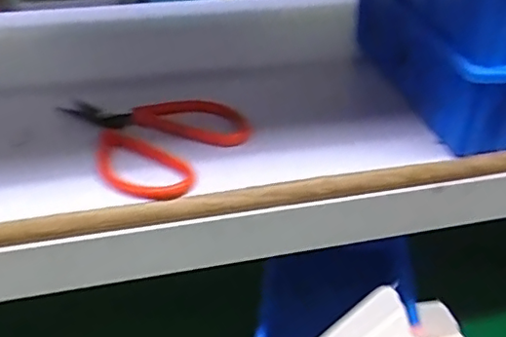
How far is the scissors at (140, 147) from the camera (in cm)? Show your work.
Opposite edges: (63, 113), (235, 109)
Actual size parallel to the image plane ≈ 11.0 cm
Size in pixels = sqrt((235 - 63)^2 + (113 - 109)^2) = 172 px
Focal length ≈ 590 px
Depth = focal length * actual size / size in pixels = 590 * 11.0 / 172 = 37.7 cm
